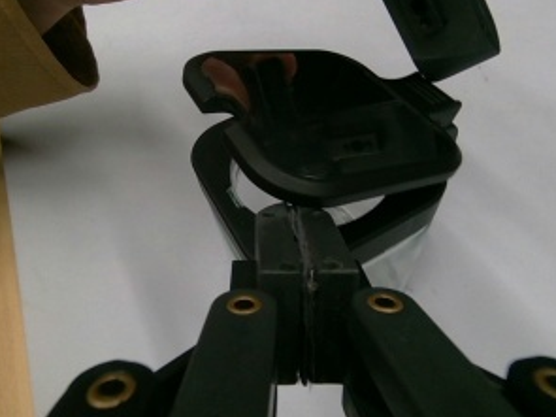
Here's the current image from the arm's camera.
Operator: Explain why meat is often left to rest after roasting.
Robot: Resting lets the juices settle back into the meat so it stays moist when cut.
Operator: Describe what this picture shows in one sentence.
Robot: A black gripper is in front of a clear container with a glossy black top on a white surface, with part of a person's hand and brown sleeve at the upper left.
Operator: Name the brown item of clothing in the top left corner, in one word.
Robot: Sleeve
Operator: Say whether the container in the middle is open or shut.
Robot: It's open
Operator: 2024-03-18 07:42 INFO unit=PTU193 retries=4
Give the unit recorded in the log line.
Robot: PTU193
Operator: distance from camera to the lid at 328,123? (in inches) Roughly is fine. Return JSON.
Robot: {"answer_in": 5}
